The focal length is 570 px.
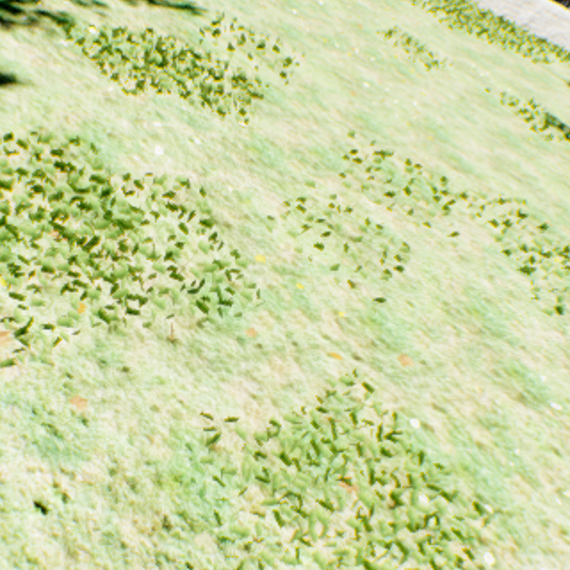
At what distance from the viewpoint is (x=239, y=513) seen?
10.2ft

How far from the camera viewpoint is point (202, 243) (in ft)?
14.9

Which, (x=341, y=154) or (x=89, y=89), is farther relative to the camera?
(x=341, y=154)

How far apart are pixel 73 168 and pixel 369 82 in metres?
5.96

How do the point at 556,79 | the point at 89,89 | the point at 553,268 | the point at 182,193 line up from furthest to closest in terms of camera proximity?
the point at 556,79, the point at 553,268, the point at 89,89, the point at 182,193

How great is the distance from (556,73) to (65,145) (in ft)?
47.5

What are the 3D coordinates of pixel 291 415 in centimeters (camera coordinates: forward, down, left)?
(372, 86, -2)

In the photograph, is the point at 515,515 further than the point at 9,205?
Yes

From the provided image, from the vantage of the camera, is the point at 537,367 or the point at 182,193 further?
the point at 537,367

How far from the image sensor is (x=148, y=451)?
3.10 meters

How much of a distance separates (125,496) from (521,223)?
21.6 ft

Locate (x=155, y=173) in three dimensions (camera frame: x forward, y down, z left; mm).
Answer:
(4869, -948, 1134)

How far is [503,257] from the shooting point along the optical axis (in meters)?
6.97

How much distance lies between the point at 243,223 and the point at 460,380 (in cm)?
226

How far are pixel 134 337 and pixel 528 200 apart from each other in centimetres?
673

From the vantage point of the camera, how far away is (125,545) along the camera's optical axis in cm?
268

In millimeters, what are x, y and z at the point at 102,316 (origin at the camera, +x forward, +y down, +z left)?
(3579, 206, 1202)

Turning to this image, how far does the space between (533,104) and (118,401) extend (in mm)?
11465

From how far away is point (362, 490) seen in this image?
3.56 metres

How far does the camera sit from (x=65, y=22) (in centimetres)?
628

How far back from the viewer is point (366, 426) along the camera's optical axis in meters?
4.06

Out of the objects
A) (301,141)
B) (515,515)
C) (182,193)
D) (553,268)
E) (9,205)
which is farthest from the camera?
(553,268)

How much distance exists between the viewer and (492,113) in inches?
430
